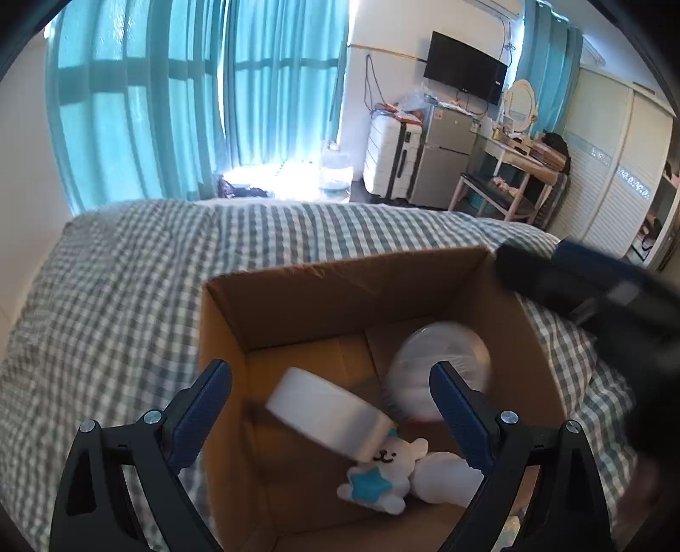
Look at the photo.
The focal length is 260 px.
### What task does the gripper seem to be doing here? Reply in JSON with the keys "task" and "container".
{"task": "putting items into or taking them out of a box", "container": "open cardboard box"}

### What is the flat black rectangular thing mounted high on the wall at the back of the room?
A television

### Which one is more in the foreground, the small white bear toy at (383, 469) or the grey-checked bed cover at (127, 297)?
the small white bear toy

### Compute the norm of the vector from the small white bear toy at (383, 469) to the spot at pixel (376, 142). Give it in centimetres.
186.0cm

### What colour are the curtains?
The curtains are turquoise.

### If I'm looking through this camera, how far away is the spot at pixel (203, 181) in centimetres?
143.2cm

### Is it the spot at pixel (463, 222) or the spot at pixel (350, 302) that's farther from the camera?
the spot at pixel (463, 222)

